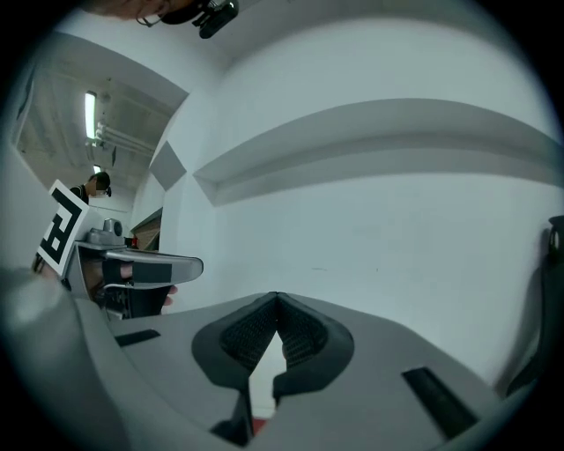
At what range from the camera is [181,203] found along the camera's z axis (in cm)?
56.8

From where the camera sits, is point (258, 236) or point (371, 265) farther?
point (258, 236)

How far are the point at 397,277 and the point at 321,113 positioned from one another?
516 millimetres

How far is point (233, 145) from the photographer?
45.8 centimetres

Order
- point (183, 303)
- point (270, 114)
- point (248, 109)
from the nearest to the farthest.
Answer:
1. point (270, 114)
2. point (248, 109)
3. point (183, 303)

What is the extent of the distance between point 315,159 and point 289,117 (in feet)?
0.583

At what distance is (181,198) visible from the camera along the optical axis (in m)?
0.577

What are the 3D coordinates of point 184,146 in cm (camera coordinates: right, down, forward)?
(-52.5, -42.8, 56.4)

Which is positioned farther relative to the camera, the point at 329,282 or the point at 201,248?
the point at 201,248

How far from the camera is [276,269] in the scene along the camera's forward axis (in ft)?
1.573

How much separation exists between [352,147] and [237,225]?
1.888ft

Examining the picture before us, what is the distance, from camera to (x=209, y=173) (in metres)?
0.624

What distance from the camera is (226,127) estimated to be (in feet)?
1.676

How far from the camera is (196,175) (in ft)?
2.046

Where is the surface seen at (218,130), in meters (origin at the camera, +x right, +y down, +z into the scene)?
(-0.311, -0.471, 0.542)

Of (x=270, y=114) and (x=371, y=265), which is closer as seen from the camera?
(x=371, y=265)

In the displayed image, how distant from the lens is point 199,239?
0.638 m

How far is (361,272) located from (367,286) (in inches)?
1.84

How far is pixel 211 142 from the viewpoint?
1.839 ft

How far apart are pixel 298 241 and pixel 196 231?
0.532m

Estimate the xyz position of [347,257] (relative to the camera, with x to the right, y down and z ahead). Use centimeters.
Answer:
(19.9, 9.7, 37.2)

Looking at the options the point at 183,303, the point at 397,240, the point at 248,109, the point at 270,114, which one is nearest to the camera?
the point at 397,240

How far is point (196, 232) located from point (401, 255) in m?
0.852
